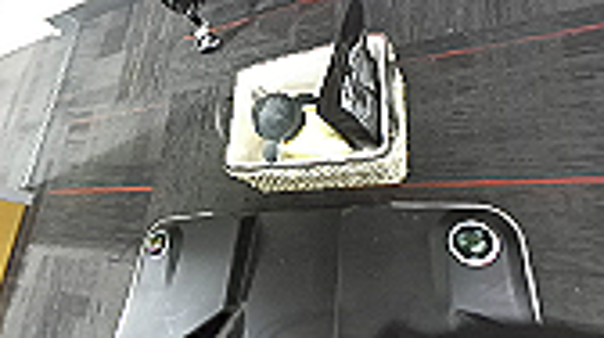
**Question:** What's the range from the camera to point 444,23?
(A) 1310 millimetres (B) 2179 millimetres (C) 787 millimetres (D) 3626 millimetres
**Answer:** C

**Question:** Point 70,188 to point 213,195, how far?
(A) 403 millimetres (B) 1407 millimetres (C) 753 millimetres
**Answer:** C

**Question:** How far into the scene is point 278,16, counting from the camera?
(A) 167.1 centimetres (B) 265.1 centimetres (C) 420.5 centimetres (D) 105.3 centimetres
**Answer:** D

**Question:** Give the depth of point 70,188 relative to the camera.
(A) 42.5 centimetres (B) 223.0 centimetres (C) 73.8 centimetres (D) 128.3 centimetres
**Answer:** D

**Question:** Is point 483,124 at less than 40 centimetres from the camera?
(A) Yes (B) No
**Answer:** B

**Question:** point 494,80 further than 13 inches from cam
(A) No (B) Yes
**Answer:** B

